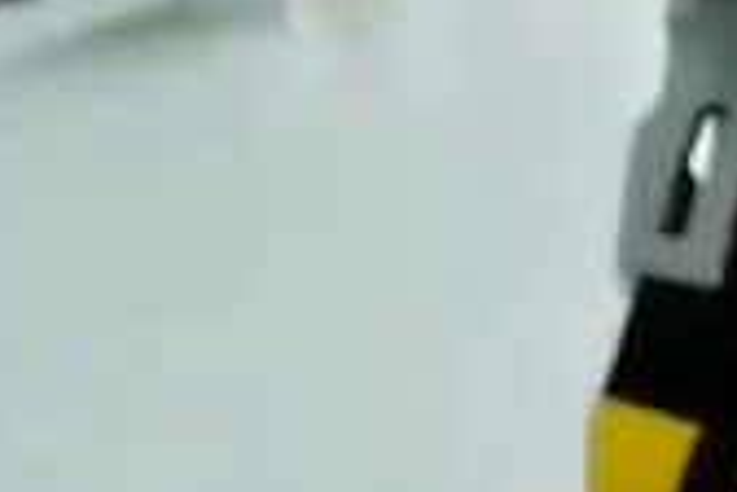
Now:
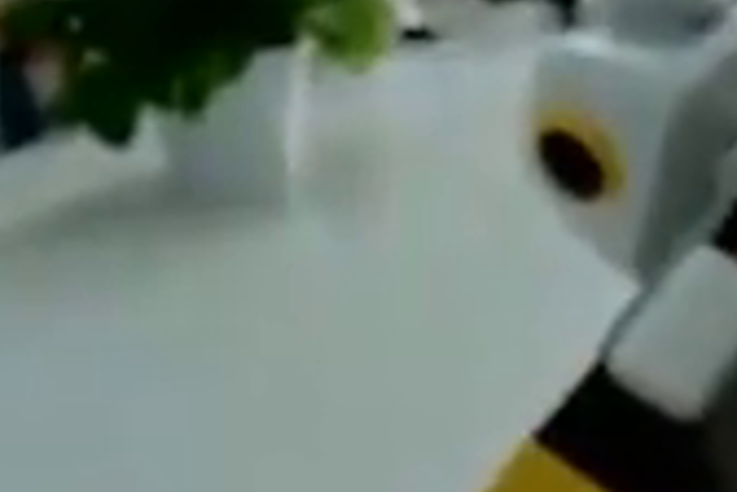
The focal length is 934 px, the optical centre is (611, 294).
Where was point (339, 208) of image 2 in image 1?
[348, 25]
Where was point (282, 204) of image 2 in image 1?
[287, 21]
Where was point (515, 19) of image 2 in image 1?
out of view
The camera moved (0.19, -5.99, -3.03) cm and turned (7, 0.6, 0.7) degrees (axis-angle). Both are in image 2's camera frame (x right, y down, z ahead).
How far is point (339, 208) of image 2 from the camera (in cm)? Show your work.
Same point in image 1: (348, 25)
Lens distortion: too large to triangulate
Estimated depth ~ 74.4 cm
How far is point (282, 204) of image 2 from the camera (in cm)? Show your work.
Same point in image 1: (287, 21)
Lens distortion: too large to triangulate
Estimated depth ~ 76.1 cm
